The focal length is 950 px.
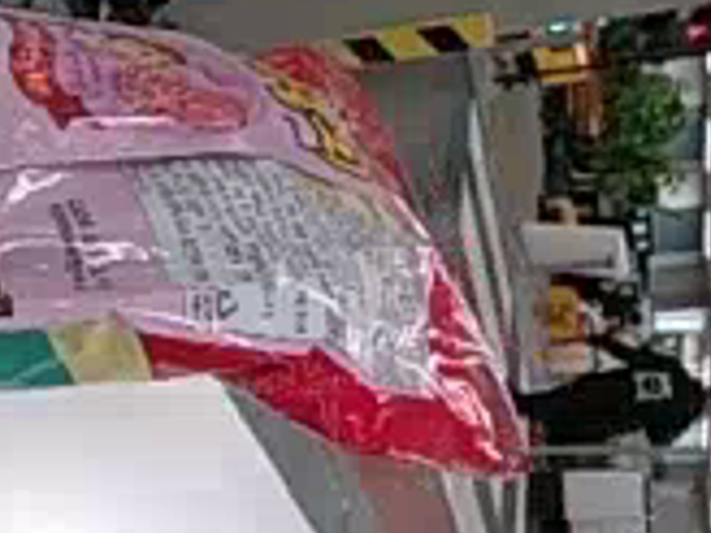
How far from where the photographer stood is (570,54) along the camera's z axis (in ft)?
29.118

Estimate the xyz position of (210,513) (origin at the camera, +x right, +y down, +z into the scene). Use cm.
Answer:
(-13.3, 22.5, 83.9)

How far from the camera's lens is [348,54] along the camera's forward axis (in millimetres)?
2349

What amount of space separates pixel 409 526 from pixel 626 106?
6087 mm

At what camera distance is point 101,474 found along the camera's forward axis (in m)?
0.671

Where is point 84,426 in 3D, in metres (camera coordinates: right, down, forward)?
(-0.193, 0.114, 0.646)

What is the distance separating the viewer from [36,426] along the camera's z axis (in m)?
0.596

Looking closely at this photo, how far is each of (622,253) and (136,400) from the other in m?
8.410

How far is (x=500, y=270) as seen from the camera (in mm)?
8075

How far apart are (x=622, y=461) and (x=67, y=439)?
10.770 m

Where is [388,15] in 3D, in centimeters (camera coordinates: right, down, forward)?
(6.8, -59.0, 226.7)

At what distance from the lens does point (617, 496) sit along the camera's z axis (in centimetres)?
999.5

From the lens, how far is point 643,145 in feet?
32.481

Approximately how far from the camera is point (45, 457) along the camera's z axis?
23.96 inches

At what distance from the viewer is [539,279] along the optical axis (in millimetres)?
9757
